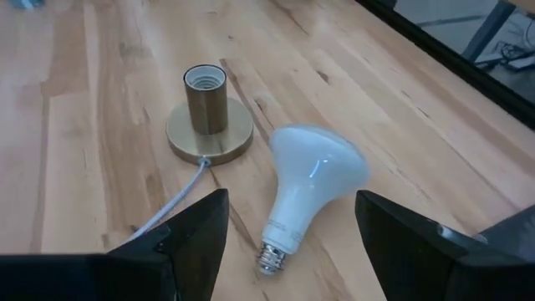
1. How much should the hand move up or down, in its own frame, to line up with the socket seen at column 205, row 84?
27 mm up.
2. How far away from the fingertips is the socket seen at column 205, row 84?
About 180 mm.
